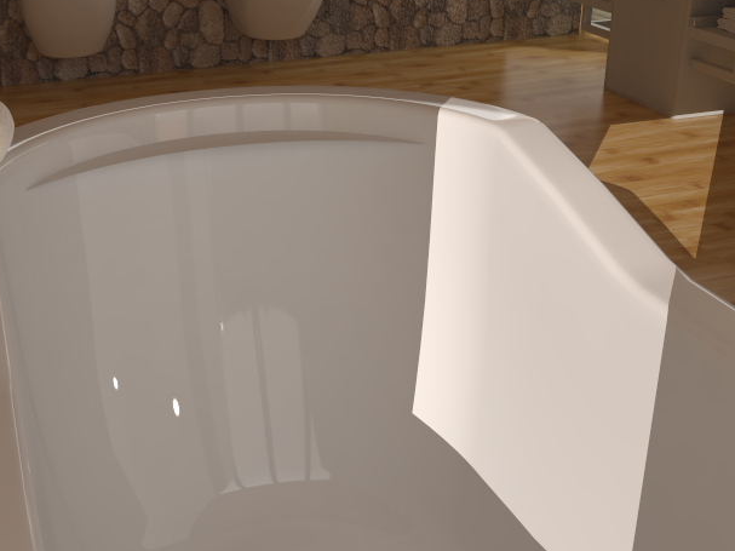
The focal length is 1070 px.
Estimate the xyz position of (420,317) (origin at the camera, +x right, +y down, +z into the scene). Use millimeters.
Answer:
(84, 68, 1726)

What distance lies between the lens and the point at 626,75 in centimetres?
433

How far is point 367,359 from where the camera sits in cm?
177

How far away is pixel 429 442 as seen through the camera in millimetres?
1724

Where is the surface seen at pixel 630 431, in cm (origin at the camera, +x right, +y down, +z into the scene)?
(31, 19, 131)

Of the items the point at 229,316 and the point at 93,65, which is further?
the point at 93,65

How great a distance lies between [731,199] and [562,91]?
131 centimetres

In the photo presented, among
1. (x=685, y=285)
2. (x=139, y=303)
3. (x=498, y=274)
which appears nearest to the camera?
(x=685, y=285)

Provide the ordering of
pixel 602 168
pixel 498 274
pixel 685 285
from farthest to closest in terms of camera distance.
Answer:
pixel 602 168
pixel 498 274
pixel 685 285

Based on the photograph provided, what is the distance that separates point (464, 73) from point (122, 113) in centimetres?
329

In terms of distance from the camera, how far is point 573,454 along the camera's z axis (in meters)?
1.42

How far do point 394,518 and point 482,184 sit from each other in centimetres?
56

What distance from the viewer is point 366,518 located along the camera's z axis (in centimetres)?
174

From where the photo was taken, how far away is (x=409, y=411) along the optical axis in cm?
175

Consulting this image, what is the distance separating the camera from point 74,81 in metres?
4.63

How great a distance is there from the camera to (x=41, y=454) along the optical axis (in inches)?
52.7

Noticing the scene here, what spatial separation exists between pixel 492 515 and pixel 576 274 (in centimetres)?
42

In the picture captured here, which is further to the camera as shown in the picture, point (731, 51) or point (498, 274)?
point (731, 51)

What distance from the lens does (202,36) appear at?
15.7 ft

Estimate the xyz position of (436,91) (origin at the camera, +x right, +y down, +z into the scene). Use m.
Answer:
(0.28, -0.76, 4.46)

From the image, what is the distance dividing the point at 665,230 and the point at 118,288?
1.87m

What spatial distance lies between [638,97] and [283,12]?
4.76 feet

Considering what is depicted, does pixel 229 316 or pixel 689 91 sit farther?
pixel 689 91
